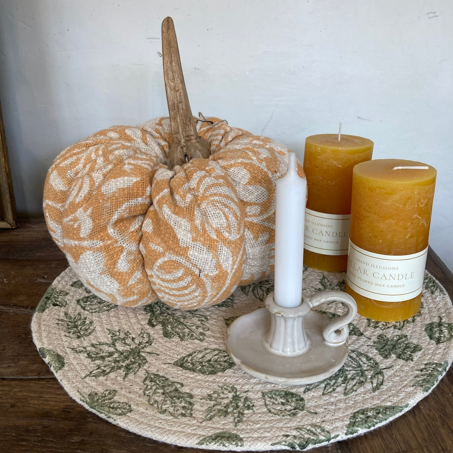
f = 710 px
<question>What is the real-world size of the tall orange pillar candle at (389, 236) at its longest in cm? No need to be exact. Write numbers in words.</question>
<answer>Fourteen centimetres</answer>
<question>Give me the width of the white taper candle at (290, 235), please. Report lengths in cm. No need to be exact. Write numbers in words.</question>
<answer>Two centimetres</answer>
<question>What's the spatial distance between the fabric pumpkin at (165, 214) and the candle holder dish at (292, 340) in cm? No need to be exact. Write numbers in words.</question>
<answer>Fourteen centimetres</answer>
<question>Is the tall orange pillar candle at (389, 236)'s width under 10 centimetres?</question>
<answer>Yes</answer>
